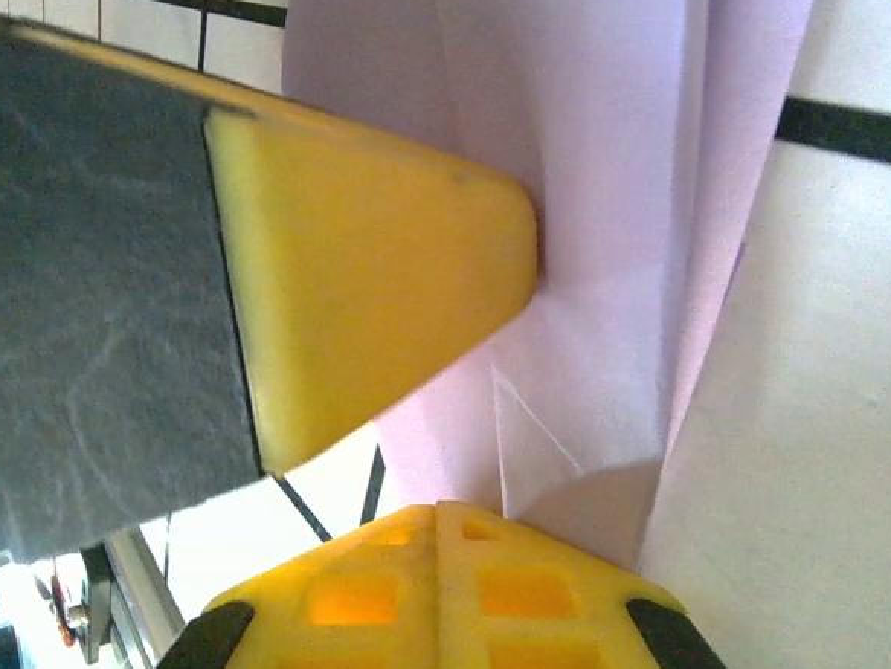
the sheet @ (606, 202) side relative to gripper (left/right) ... right
